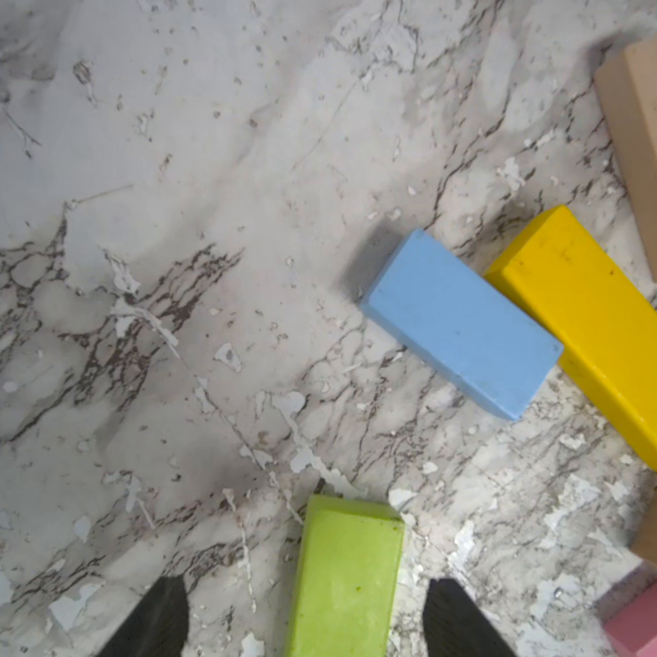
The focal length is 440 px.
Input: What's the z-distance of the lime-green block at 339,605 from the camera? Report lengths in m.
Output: Roughly 0.133 meters.
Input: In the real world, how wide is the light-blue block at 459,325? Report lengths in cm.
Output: I'd say 3.1 centimeters.
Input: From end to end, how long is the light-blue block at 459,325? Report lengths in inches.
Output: Looks like 2.4 inches.
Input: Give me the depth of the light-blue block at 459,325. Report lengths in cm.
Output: Close to 13.9 centimeters.
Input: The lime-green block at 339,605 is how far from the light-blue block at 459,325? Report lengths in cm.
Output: 8.9 centimeters
